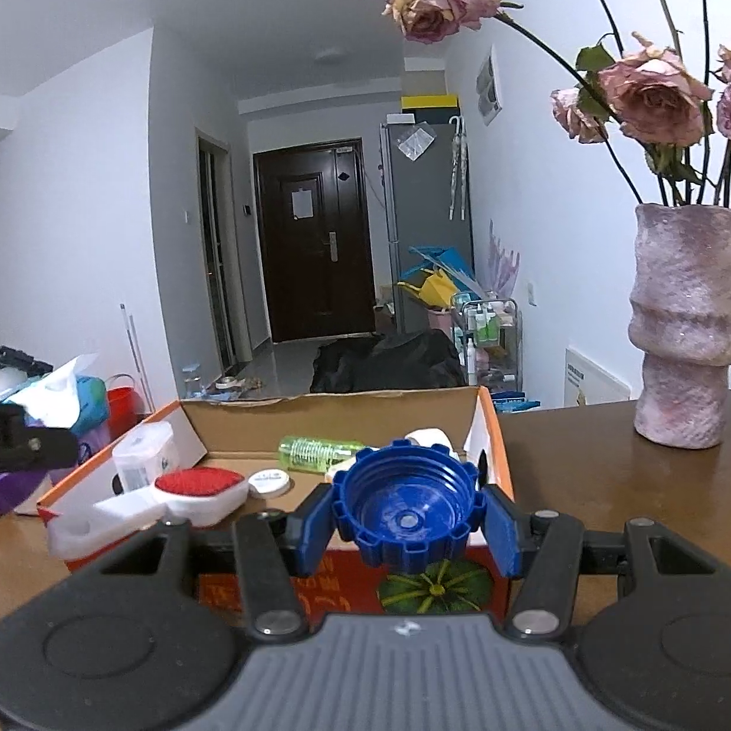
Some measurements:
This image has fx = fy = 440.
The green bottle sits thirty-nine centimetres from the camera.
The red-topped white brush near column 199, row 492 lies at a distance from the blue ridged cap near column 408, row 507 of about nineteen centimetres.
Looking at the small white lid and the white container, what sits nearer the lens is the white container.
